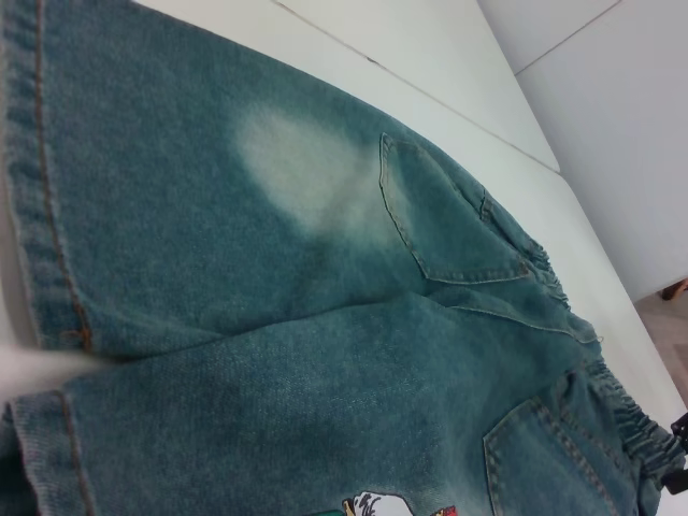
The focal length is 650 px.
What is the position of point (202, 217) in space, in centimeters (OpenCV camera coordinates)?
(-5.8, -1.9, 28.4)

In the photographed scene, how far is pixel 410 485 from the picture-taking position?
0.956 ft

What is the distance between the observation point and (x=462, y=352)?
0.35 m

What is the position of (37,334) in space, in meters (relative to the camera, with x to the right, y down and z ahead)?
(-0.090, 0.022, 0.199)

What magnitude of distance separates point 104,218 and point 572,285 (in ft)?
1.77

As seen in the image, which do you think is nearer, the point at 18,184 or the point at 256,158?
the point at 18,184

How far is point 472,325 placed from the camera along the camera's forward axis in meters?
0.38

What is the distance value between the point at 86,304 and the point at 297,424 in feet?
0.30

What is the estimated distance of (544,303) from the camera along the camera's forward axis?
1.523 feet

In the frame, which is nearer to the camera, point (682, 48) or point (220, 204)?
point (220, 204)

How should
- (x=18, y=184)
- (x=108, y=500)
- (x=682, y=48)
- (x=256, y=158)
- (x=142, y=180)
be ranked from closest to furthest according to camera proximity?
(x=108, y=500)
(x=18, y=184)
(x=142, y=180)
(x=256, y=158)
(x=682, y=48)

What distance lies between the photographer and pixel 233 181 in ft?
1.02

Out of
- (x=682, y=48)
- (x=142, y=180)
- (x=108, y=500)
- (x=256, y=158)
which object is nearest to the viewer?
(x=108, y=500)

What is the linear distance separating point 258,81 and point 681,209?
2.156ft

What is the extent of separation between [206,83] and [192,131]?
3.8 centimetres

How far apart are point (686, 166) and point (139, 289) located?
0.78 metres

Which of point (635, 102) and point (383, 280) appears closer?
point (383, 280)

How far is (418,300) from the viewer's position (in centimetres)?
34.7

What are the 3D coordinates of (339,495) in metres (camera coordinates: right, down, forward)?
(0.001, 0.093, 0.263)

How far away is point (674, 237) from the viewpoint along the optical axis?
0.83 meters

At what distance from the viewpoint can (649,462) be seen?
503 millimetres

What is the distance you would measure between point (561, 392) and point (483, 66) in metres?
0.51

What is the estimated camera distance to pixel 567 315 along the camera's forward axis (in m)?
0.48
